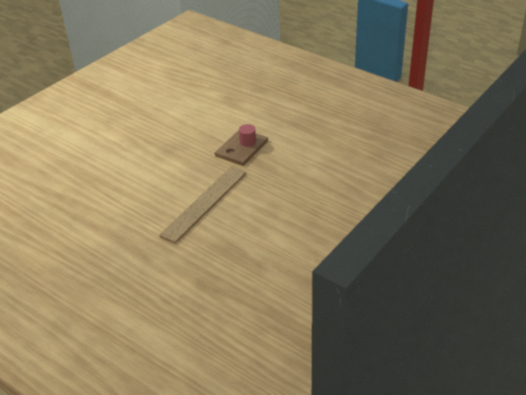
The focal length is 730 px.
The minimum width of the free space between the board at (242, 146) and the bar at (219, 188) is 1.4cm.
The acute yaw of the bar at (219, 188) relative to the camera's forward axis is 34°.
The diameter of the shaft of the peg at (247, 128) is 2.8cm.
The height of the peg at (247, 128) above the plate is 2.6cm.
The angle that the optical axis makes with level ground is 40°.
